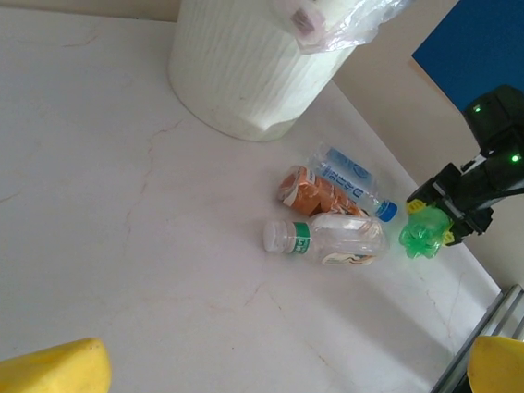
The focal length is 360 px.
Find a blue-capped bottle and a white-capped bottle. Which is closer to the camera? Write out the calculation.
Blue-capped bottle: at (330, 164), depth ≈ 53.1 cm
White-capped bottle: at (332, 238), depth ≈ 46.1 cm
Comparison: 46.1 < 53.1
Answer: white-capped bottle
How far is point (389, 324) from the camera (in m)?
0.492
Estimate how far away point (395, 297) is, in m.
0.525
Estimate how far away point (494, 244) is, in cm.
72.9
